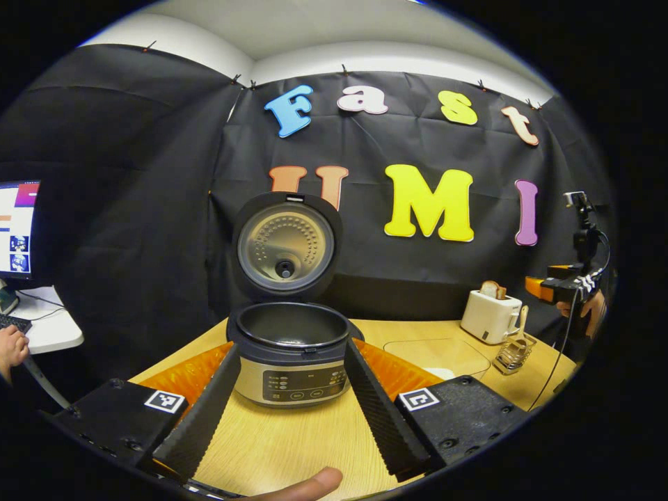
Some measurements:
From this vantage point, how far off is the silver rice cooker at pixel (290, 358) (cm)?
approx. 23.5 cm

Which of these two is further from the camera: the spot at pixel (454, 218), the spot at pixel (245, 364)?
the spot at pixel (454, 218)

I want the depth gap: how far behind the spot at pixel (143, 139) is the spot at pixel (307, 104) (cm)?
approx. 30.7 cm

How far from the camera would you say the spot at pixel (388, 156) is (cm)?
approx. 72.8 cm

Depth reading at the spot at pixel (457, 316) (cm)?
approx. 71.7 cm

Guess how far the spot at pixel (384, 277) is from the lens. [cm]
approx. 73.8 cm

